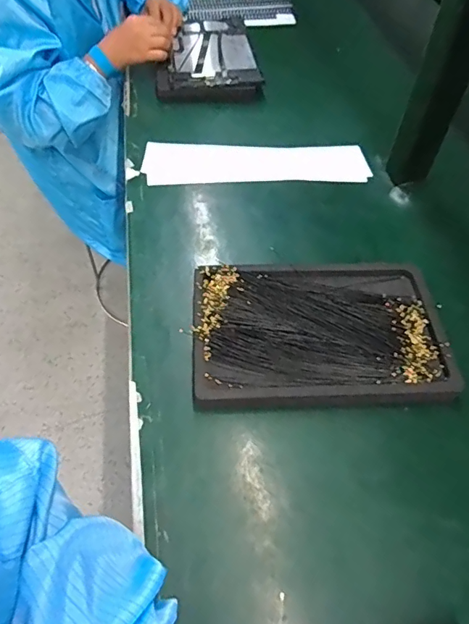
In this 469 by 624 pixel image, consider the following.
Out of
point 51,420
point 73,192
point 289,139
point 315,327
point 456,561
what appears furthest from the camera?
point 51,420

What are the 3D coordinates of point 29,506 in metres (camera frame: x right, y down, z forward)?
(-0.113, 0.107, 0.262)

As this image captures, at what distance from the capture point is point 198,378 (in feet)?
1.430

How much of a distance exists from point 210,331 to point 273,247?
15.0cm

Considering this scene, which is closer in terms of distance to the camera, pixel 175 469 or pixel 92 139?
pixel 175 469

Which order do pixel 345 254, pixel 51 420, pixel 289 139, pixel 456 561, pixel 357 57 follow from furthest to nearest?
pixel 51 420, pixel 357 57, pixel 289 139, pixel 345 254, pixel 456 561

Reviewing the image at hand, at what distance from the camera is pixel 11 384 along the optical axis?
124.9cm

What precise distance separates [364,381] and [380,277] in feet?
0.462

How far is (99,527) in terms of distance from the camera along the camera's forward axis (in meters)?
0.297

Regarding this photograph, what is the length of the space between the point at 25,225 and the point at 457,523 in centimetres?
152.6

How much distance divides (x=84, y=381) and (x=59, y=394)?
7.0cm

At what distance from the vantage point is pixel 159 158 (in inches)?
25.01

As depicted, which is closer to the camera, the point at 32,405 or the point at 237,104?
the point at 237,104

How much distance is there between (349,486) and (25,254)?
4.552 feet

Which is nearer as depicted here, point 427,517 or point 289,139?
point 427,517

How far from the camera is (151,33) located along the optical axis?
68.7 centimetres

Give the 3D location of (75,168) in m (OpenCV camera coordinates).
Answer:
(-0.312, -0.282, 0.898)

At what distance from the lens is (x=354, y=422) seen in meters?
0.425

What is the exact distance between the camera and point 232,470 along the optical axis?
40.3 cm

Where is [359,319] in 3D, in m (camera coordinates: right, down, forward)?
(0.126, 0.007, 0.472)

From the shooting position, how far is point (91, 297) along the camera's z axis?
138.9 cm

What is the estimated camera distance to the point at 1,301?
139.9 centimetres

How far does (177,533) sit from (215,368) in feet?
0.464
